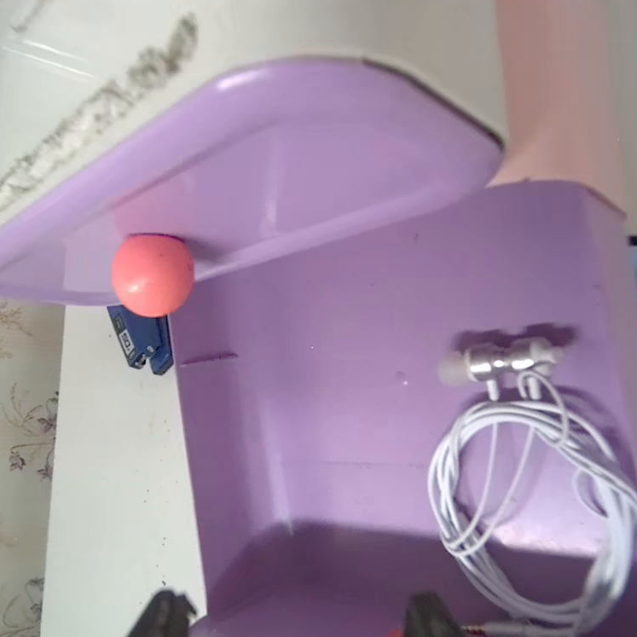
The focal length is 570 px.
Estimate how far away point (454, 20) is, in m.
0.10
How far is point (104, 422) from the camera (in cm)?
56.6
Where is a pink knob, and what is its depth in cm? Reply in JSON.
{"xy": [151, 261], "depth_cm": 16.0}
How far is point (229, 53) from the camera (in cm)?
9.0
